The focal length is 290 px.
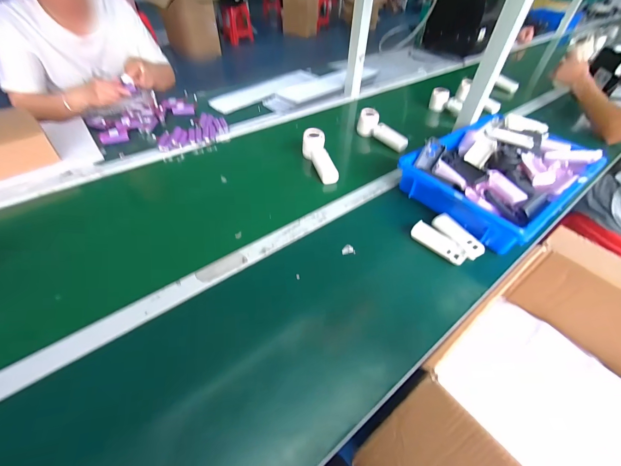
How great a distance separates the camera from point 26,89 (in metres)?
0.860

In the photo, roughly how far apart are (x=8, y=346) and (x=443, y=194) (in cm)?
84.3

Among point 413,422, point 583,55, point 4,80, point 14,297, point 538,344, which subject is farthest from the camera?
point 583,55

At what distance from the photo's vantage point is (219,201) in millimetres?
941

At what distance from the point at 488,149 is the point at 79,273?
967 mm

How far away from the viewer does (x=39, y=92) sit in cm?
89.5

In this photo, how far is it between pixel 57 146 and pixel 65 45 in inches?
15.32

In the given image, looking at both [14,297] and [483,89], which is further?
[483,89]

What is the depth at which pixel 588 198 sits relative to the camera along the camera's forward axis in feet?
3.540

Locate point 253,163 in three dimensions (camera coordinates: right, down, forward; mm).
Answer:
(-195, -237, 982)

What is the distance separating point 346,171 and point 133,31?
891 millimetres

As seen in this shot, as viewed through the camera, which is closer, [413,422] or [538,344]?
[413,422]

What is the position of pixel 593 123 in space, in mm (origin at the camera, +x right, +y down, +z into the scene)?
(981, -378, 1003)

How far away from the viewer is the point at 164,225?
81.0 cm

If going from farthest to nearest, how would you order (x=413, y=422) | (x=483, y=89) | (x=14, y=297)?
(x=483, y=89) > (x=14, y=297) > (x=413, y=422)

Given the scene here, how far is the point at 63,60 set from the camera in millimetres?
896

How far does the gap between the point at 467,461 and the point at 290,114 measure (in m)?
0.933

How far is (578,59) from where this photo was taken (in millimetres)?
987

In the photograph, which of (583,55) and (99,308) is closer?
(99,308)

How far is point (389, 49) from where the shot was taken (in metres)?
1.568

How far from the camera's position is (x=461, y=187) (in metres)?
0.600

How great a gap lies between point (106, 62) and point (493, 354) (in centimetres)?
141.7

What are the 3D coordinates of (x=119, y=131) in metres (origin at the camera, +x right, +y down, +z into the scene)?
(-0.524, -0.278, 0.794)
